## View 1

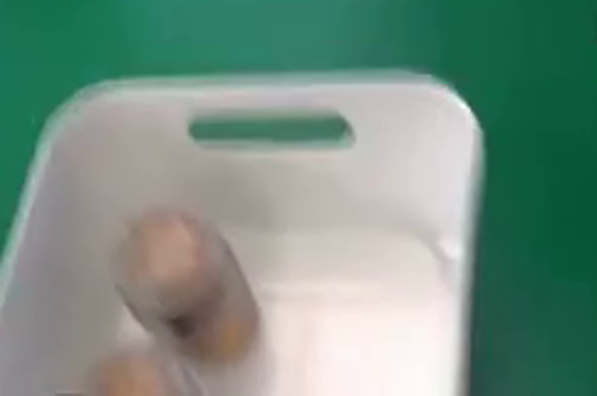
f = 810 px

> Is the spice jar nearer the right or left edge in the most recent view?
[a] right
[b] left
b
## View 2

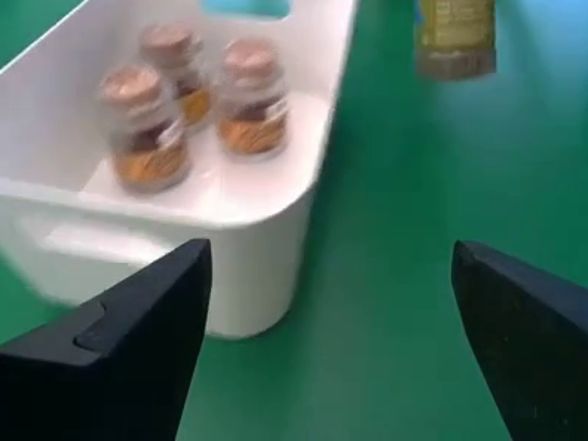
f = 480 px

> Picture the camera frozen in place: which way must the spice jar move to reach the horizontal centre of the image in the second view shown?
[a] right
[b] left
a
